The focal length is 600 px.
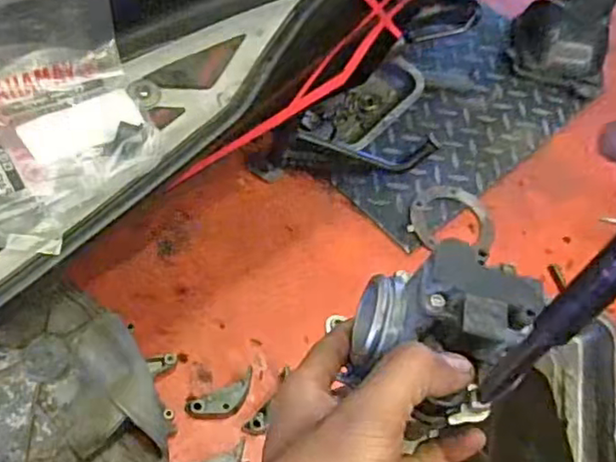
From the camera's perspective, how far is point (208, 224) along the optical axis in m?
0.81

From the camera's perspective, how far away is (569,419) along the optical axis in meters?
0.79

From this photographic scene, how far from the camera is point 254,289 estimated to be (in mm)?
787

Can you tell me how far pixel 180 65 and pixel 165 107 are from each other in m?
0.04

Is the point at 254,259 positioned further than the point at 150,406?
Yes

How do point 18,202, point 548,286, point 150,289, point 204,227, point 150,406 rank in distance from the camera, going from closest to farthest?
point 18,202
point 150,406
point 150,289
point 204,227
point 548,286

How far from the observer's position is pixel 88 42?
39.9 cm

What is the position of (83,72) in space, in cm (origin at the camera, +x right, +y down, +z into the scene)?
(-15.4, -10.9, 40.3)

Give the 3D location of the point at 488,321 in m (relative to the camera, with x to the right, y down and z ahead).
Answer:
(0.069, 0.037, 0.260)

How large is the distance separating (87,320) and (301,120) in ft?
1.40

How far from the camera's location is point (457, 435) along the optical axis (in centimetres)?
29.3

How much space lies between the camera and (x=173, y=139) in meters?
0.41

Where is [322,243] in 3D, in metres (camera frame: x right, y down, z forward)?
(0.013, 0.020, 0.851)

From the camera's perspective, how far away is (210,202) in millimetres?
822

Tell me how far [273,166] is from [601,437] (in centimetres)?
52.1

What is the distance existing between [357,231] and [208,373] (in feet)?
0.97

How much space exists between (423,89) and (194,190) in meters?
0.39

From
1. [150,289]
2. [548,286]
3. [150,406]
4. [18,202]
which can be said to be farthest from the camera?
[548,286]

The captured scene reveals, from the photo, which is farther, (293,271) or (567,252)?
(567,252)

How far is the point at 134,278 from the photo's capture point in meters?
0.72

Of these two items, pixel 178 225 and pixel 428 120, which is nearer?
pixel 178 225

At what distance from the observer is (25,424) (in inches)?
21.11
